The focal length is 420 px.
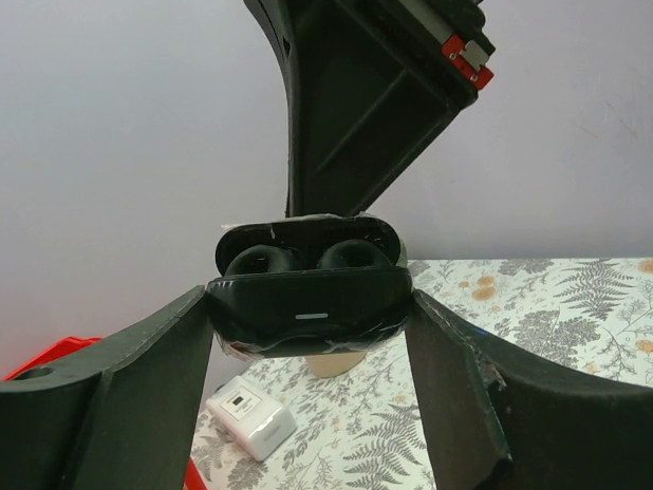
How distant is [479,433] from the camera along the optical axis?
0.083 metres

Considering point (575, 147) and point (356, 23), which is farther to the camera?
point (575, 147)

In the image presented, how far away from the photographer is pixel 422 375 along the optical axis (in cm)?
12.6

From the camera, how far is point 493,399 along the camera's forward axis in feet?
0.251

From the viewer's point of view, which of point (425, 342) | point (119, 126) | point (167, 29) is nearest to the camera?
point (425, 342)

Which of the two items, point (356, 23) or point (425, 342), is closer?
point (425, 342)

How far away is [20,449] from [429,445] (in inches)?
3.91

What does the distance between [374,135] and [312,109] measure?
0.025 meters

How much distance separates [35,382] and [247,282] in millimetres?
67

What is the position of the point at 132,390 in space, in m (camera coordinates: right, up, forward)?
(-0.039, -0.030, 0.082)

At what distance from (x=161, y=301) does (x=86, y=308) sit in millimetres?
122

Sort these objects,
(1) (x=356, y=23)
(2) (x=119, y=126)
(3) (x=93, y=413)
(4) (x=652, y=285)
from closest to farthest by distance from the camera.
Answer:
1. (3) (x=93, y=413)
2. (1) (x=356, y=23)
3. (4) (x=652, y=285)
4. (2) (x=119, y=126)

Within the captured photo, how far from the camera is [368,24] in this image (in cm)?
14.2

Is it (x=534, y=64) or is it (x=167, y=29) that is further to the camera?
(x=167, y=29)

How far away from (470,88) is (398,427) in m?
0.482

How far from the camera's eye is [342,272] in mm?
127

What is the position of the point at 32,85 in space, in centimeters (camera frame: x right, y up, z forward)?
(-44.9, 24.4, 61.3)

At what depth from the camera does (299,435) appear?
22.98 inches

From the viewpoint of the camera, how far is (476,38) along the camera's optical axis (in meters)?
0.138

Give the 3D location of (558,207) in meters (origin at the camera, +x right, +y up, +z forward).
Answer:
(0.397, 0.064, 0.717)

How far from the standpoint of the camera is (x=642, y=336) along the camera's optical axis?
504 millimetres

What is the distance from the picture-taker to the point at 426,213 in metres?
0.905

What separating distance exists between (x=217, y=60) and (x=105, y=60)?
0.214m
